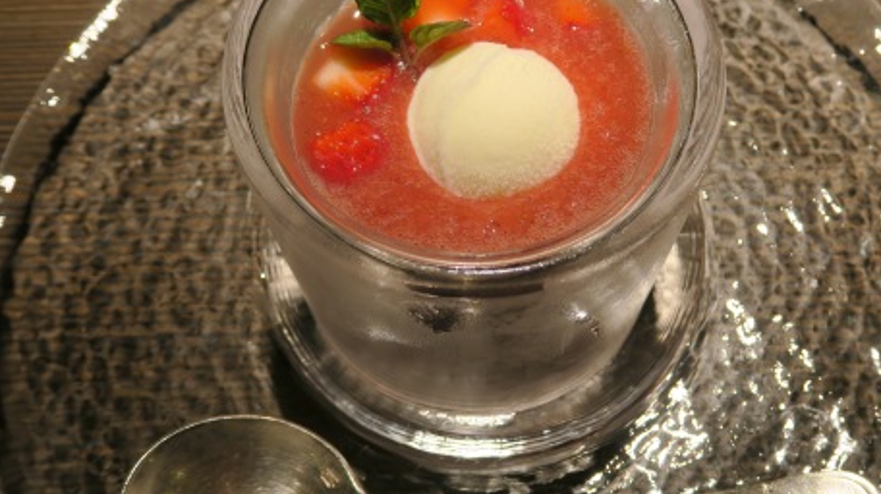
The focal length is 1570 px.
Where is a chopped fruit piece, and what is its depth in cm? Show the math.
Position in the image: (352, 74)
Endpoints: (312, 78), (393, 70)
Size in pixels = √((393 - 312)² + (78 - 70)²) = 81 px
Physical size ≈ 1.6 cm
Depth = focal length · physical size / size in pixels = 1570 · 1.6 / 81 = 31.0 cm
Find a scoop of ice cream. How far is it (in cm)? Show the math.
Position in the image: (493, 120)
Endpoints: (408, 124), (578, 116)
Size in pixels = √((578 - 408)² + (124 - 116)²) = 170 px
Physical size ≈ 3.2 cm
Depth = focal length · physical size / size in pixels = 1570 · 3.2 / 170 = 29.6 cm
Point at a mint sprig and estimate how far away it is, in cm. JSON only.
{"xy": [393, 10], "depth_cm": 29.2}
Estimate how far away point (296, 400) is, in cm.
31.6
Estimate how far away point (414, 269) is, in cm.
26.7
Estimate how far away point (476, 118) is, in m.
0.288
